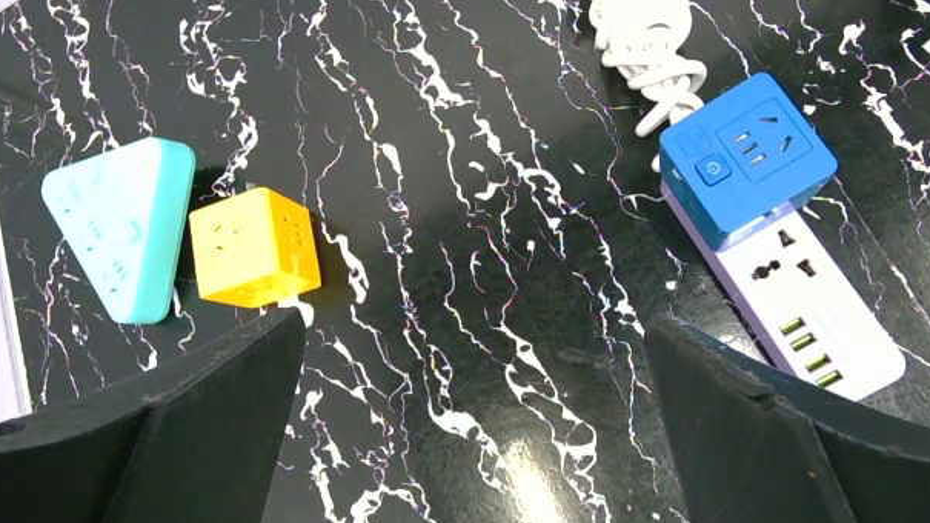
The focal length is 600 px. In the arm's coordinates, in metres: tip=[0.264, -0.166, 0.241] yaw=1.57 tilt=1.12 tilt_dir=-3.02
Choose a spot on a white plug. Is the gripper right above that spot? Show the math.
White plug: at (807, 316)
Going straight down, the gripper lands at: (571, 371)
Error right in the picture ≈ 0.128 m
Error up in the picture ≈ 0.026 m
Picture right, in the arm's axes = (cos(yaw), sin(yaw)) = (cos(1.57), sin(1.57)) = (0.001, 1.000)
Picture up, in the arm's axes = (-sin(yaw), cos(yaw)) = (-1.000, 0.001)
Move = error right * picture right + error up * picture up = 0.128 * (0.001, 1.000) + 0.026 * (-1.000, 0.001) = (-0.026, 0.128) m
Goal = tip + move = (0.264, -0.166) + (-0.026, 0.128) = (0.238, -0.038) m
Length of the move = sqrt((-0.026)^2 + 0.128^2) = 0.131 m
Lined up (within 0.02 m)? 0.131 >= 0.02, so no
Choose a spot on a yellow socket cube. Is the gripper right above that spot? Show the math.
Yellow socket cube: at (254, 237)
Going straight down, the gripper lands at: (571, 371)
Error right in the picture ≈ -0.190 m
Error up in the picture ≈ 0.079 m
Picture right, in the arm's axes = (cos(yaw), sin(yaw)) = (cos(1.57), sin(1.57)) = (0.001, 1.000)
Picture up, in the arm's axes = (-sin(yaw), cos(yaw)) = (-1.000, 0.001)
Move = error right * picture right + error up * picture up = -0.190 * (0.001, 1.000) + 0.079 * (-1.000, 0.001) = (-0.079, -0.190) m
Goal = tip + move = (0.264, -0.166) + (-0.079, -0.190) = (0.185, -0.356) m
Length of the move = sqrt((-0.079)^2 + (-0.190)^2) = 0.206 m
Lined up (within 0.02 m)? 0.206 >= 0.02, so no
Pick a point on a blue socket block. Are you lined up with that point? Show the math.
Blue socket block: at (117, 203)
Going straight down, the gripper lands at: (571, 371)
Error right in the picture ≈ -0.323 m
Error up in the picture ≈ 0.118 m
Picture right, in the arm's axes = (cos(yaw), sin(yaw)) = (cos(1.57), sin(1.57)) = (0.001, 1.000)
Picture up, in the arm's axes = (-sin(yaw), cos(yaw)) = (-1.000, 0.001)
Move = error right * picture right + error up * picture up = -0.323 * (0.001, 1.000) + 0.118 * (-1.000, 0.001) = (-0.118, -0.323) m
Goal = tip + move = (0.264, -0.166) + (-0.118, -0.323) = (0.146, -0.489) m
Length of the move = sqrt((-0.118)^2 + (-0.323)^2) = 0.344 m
Lined up (within 0.02 m)? 0.344 >= 0.02, so no
